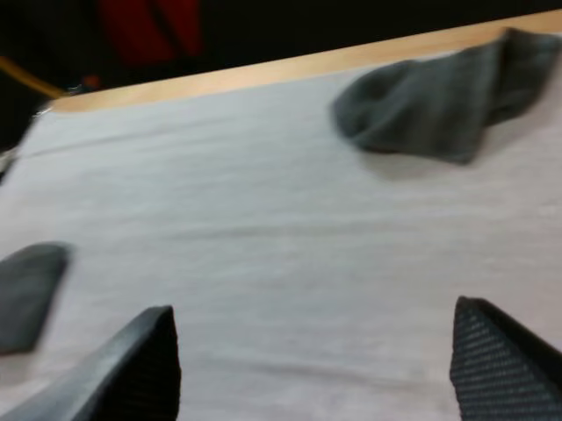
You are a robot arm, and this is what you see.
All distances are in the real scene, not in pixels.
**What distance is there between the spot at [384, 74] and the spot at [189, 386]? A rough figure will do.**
approximately 415 mm

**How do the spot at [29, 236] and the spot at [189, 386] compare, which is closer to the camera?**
the spot at [189, 386]

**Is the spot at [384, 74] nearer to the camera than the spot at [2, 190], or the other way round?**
the spot at [384, 74]

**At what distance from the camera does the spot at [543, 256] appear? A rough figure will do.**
approximately 463 mm

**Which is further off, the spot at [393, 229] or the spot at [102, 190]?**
the spot at [102, 190]

